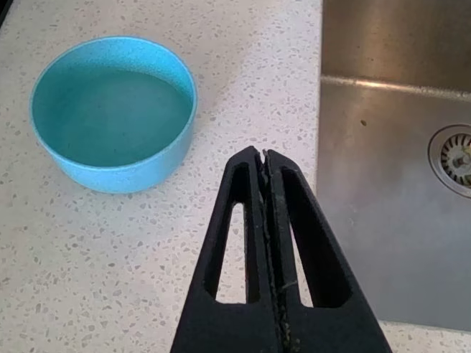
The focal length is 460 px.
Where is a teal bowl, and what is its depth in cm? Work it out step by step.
Pixel: (113, 113)
Edges: (101, 191), (123, 36)
Size in the image = sqrt((123 - 101)**2 + (191 - 36)**2) = 157 px
Real size ~ 12.4 cm
Distance from the camera = focal length * real size / size in the image = 460 * 12.4 / 157 = 36.3 cm
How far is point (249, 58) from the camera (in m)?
0.419
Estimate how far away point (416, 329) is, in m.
0.326
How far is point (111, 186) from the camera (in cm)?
33.6
